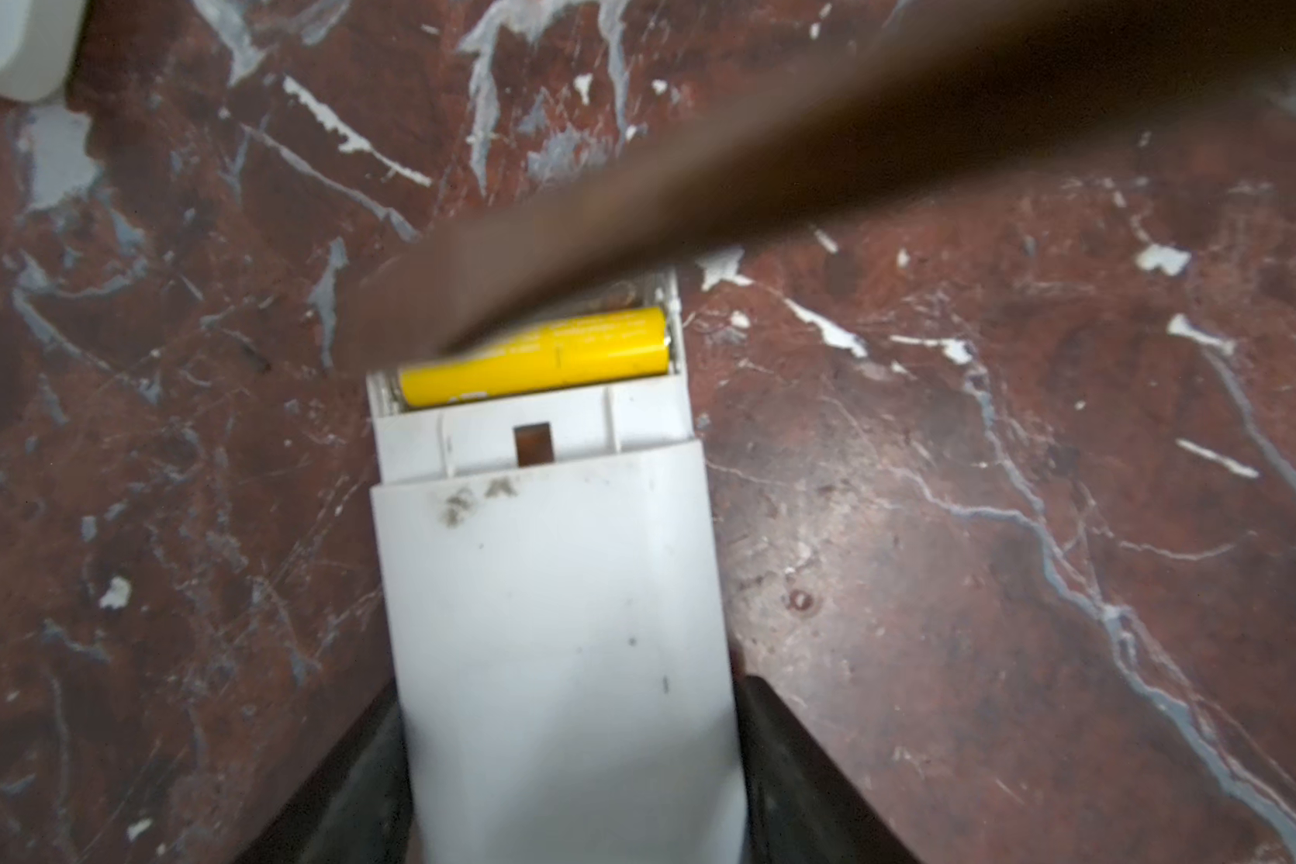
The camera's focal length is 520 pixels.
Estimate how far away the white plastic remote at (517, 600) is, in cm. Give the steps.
Physical span ≈ 5.3 cm
Endpoints: (387, 618), (717, 573)
Apparent span = √((717 − 387)² + (618 − 573)²) = 333 px
Depth = focal length × physical span / apparent span = 520 × 5.3 / 333 = 8.3 cm
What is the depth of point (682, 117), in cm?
9.6
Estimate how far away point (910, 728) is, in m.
0.098
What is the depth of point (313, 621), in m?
0.098
